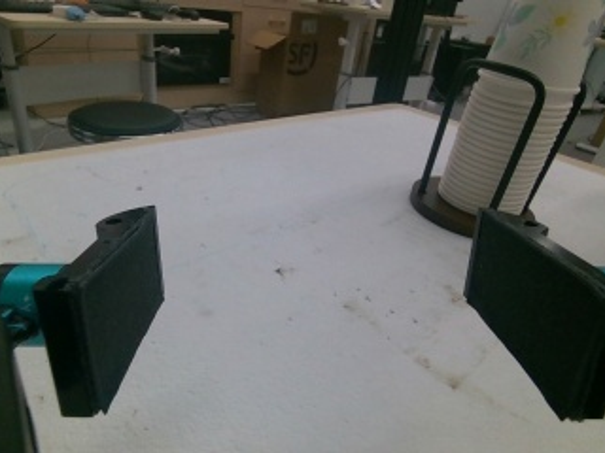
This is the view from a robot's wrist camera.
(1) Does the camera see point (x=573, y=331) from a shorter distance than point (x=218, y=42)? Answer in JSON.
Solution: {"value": true}
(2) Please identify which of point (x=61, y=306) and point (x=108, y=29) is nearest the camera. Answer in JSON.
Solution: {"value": "point (x=61, y=306)"}
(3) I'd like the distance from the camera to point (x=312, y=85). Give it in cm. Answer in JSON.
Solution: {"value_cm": 279.2}
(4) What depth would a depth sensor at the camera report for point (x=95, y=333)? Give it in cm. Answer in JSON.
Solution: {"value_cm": 6.7}
